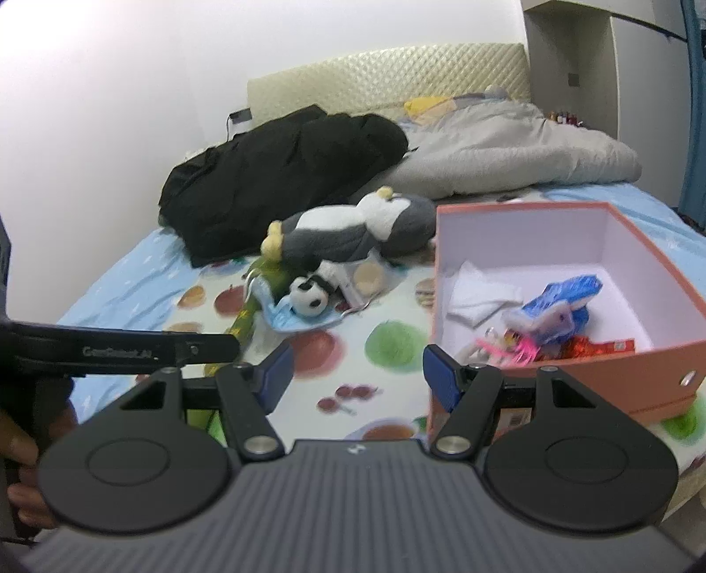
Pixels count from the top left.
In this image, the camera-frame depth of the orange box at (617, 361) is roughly seven inches.
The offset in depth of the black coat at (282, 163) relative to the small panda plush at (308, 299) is eleven inches.
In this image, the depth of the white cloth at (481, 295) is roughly nineteen inches.
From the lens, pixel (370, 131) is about twenty-eight inches away.
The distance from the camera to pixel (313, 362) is seventeen inches.
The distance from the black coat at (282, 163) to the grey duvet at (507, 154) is twenty-two inches.
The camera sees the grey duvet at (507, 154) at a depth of twenty-nine inches.
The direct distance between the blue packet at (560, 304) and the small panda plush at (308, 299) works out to thirteen inches.
